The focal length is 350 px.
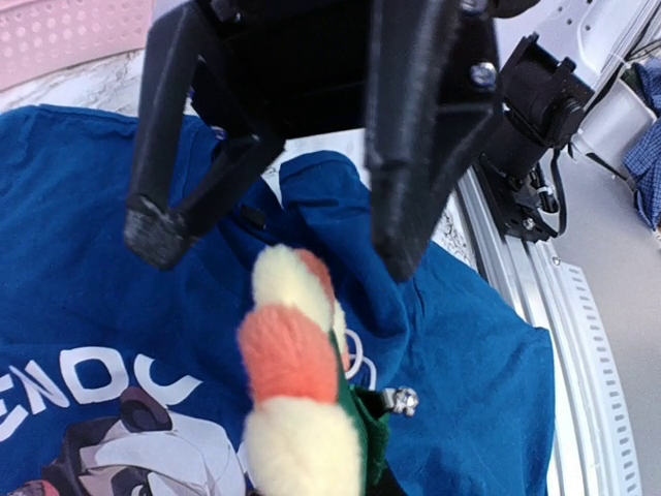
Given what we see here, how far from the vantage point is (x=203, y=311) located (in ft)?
0.518

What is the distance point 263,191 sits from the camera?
214 mm

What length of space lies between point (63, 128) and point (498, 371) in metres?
0.333

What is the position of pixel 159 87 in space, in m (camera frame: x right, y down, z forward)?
(-0.042, -0.039, 0.076)

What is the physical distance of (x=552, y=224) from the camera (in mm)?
340

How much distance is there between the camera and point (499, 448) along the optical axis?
159 millimetres

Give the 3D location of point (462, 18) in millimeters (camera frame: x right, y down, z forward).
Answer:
(34, -56, 72)

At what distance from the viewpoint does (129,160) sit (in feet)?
0.654

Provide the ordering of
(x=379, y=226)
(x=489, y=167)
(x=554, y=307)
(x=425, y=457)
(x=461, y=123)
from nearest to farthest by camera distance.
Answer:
(x=379, y=226), (x=461, y=123), (x=425, y=457), (x=554, y=307), (x=489, y=167)

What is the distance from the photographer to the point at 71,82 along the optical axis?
0.248 meters

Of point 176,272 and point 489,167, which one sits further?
point 489,167

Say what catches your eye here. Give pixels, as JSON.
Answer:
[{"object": "brooch", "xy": [294, 393]}]

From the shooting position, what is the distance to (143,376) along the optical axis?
0.113m

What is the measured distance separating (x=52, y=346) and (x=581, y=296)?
1.315ft

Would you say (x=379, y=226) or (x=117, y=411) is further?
(x=117, y=411)

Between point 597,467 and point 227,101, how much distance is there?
12.81 inches

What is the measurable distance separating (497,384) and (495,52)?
0.182 meters

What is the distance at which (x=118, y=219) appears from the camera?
6.81 inches
